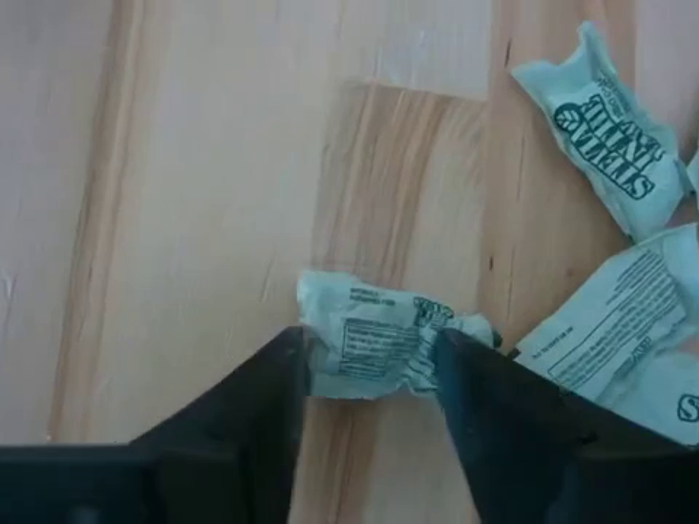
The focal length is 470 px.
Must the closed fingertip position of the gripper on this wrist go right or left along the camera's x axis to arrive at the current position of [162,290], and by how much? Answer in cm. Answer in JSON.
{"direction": "left", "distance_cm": 5.0}

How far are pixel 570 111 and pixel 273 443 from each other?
113 mm

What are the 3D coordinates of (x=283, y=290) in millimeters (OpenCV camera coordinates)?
(-16, 7, 115)

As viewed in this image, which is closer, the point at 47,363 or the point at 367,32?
the point at 47,363

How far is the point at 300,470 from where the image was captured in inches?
4.36

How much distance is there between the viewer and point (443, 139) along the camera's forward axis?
127mm

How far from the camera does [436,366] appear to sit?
10.7cm

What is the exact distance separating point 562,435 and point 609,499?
10 mm

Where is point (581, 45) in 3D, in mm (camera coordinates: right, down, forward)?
(64, -59, 132)

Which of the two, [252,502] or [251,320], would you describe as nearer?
[252,502]

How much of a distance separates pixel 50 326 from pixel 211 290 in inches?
1.49

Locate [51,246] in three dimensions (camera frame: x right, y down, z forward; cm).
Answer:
(-7.0, -0.4, 10.8)

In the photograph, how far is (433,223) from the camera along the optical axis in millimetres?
123

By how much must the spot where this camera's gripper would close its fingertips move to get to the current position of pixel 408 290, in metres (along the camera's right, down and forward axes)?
(0.009, -0.013, 0.010)

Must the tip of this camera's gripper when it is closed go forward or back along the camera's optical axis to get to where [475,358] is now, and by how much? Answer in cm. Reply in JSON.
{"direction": "back", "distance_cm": 2.2}

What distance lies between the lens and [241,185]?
0.117 metres

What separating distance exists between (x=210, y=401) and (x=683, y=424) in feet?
0.394

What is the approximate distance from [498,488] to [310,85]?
0.101 meters

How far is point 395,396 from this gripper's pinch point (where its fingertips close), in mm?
15

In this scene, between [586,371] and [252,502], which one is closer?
[252,502]

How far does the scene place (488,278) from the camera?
0.406 feet

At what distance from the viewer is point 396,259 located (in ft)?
0.396

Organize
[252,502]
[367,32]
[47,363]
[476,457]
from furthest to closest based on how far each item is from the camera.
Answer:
[367,32]
[47,363]
[476,457]
[252,502]

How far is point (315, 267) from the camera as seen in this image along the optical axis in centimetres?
11.7

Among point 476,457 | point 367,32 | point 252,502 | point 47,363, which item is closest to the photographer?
point 252,502

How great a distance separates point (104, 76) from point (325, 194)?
6.2cm

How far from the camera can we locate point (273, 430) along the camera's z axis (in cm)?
6.9
